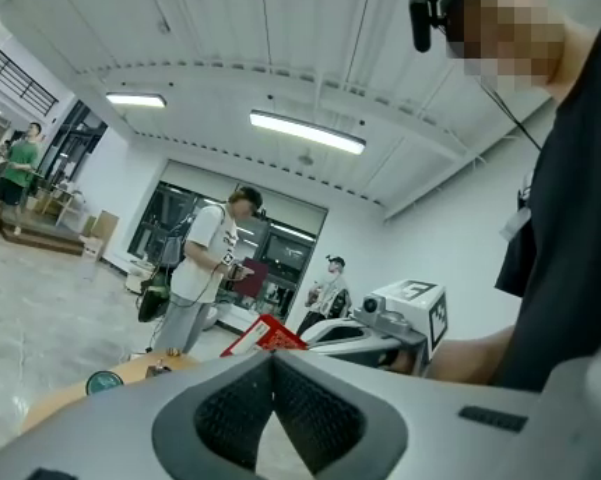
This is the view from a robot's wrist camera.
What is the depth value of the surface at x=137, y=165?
about 3.46 meters

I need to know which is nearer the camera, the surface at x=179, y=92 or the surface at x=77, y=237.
the surface at x=179, y=92

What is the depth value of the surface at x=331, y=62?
about 1.53 meters

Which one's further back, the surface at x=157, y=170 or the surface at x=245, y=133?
the surface at x=157, y=170

